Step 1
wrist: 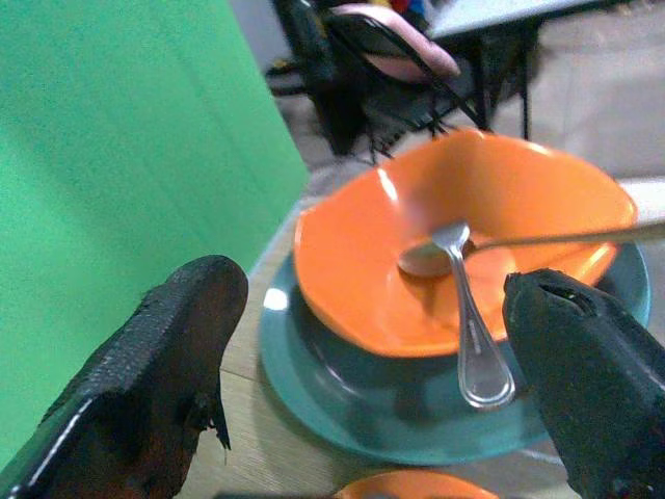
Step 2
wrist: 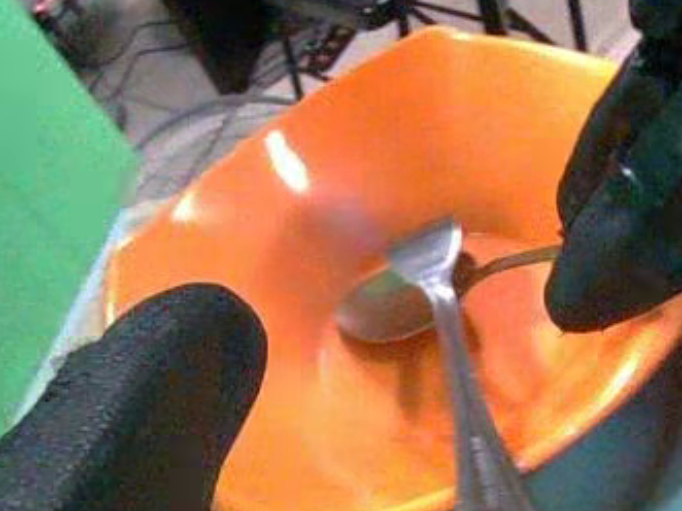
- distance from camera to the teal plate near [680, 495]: 8.2 inches
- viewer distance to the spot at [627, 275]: 7.1 inches
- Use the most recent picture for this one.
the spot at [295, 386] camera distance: 11.1 inches
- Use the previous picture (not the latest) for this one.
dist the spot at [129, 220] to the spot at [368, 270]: 6.6 inches
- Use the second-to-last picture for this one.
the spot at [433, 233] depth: 12.3 inches
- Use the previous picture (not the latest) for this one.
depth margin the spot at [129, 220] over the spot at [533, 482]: 3.6 inches
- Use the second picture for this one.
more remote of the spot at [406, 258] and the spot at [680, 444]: the spot at [406, 258]
